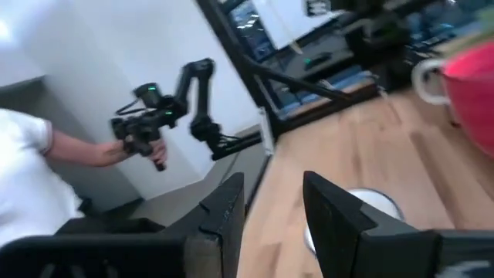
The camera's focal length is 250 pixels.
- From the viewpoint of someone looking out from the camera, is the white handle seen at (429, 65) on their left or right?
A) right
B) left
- A
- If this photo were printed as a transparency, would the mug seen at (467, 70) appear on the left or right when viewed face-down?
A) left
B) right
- A
